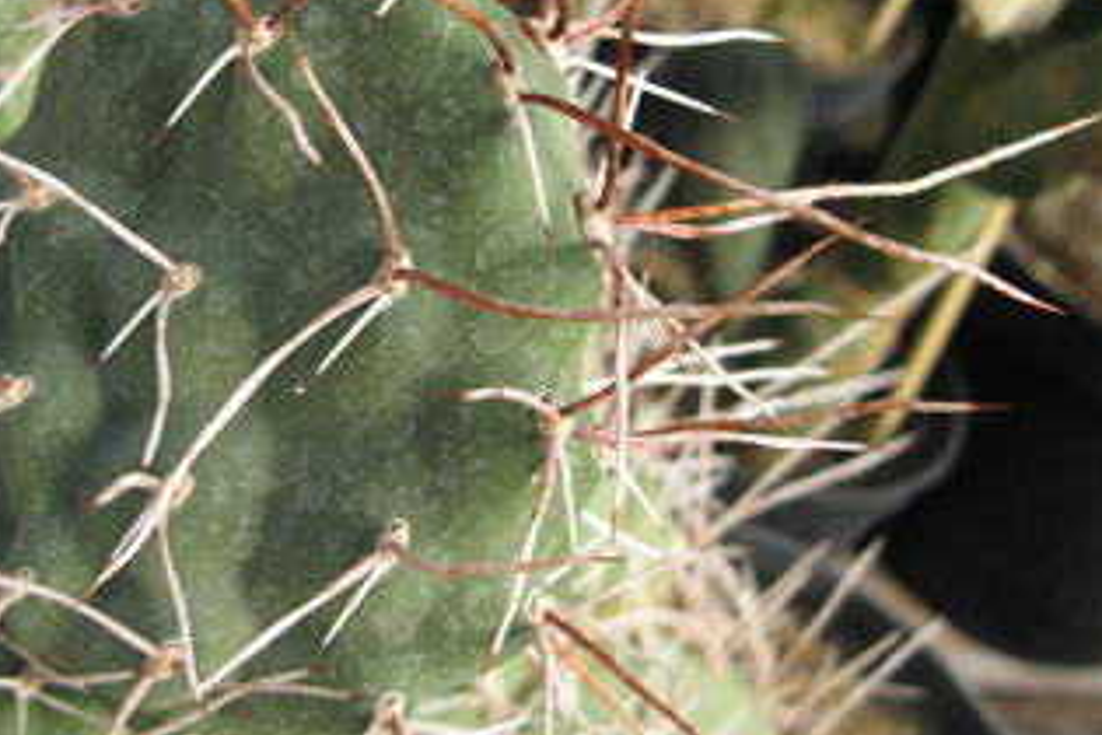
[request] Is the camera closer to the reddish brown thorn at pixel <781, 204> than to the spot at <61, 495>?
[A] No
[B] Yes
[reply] B
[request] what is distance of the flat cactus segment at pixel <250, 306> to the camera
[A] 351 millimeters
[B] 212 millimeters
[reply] B
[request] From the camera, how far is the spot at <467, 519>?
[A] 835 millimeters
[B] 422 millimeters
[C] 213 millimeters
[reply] C
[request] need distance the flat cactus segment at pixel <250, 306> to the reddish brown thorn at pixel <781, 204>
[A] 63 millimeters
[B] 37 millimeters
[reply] A
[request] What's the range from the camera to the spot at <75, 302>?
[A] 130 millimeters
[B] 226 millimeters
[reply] B
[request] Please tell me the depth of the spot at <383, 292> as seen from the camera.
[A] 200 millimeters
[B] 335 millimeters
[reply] A
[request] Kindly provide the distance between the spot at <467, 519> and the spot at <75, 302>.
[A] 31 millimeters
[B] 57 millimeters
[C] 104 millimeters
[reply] B
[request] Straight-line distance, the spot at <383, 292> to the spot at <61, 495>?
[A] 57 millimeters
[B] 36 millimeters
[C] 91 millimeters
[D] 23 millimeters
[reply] A
